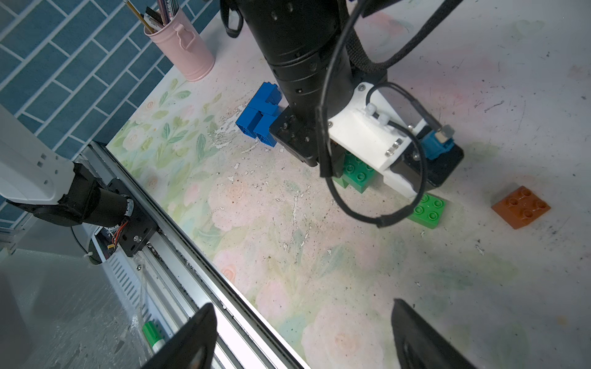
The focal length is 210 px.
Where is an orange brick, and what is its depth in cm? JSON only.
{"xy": [522, 206], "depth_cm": 22.3}
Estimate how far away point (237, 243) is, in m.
0.335
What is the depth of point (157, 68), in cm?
60.5
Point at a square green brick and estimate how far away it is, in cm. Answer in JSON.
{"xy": [428, 212], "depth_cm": 25.1}
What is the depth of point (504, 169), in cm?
25.4
